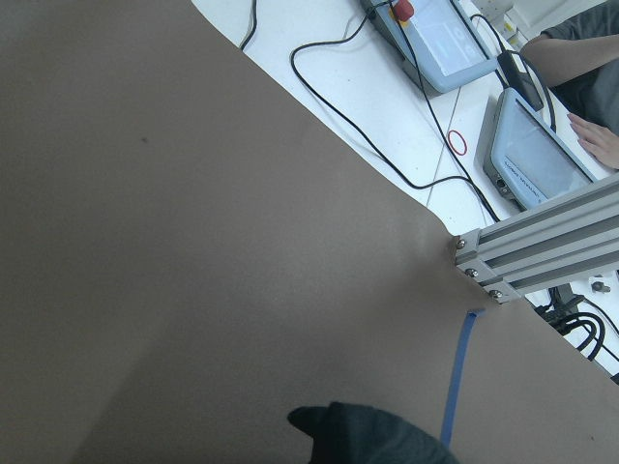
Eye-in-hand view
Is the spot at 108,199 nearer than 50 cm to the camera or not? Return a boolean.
True
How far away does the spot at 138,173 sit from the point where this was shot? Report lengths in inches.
10 in.
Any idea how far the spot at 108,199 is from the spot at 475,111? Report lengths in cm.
65 cm.
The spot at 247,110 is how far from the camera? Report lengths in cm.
32 cm.
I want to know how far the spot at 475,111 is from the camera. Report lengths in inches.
29 in.
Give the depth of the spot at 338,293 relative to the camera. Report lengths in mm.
306 mm.
